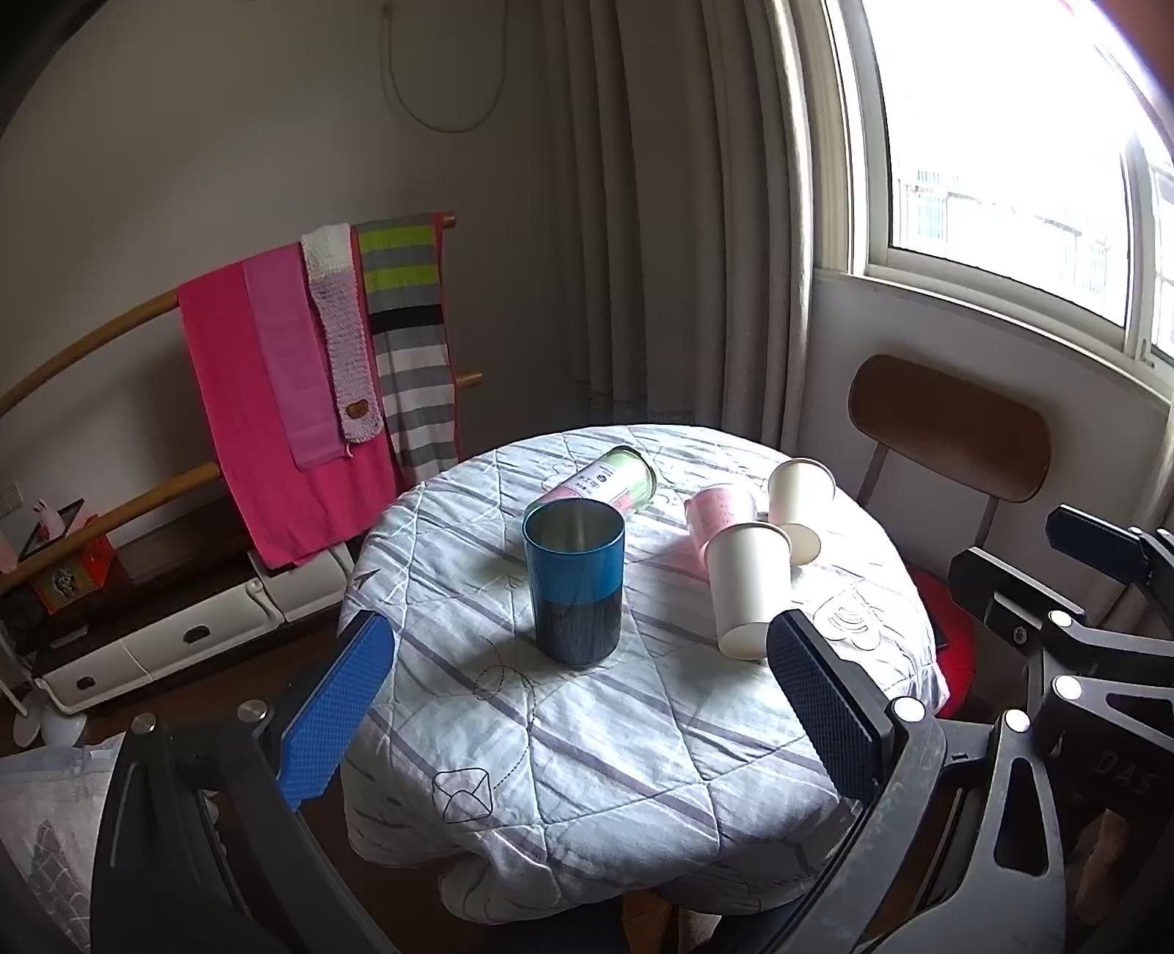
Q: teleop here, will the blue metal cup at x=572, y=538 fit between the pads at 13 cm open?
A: yep
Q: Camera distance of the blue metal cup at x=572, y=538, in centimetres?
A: 30.1 cm
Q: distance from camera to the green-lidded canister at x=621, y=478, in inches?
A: 16.8 in
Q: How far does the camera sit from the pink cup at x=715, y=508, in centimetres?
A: 37.5 cm
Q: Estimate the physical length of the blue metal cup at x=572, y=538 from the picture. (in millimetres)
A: 120 mm
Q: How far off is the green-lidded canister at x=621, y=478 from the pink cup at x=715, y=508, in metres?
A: 0.096 m
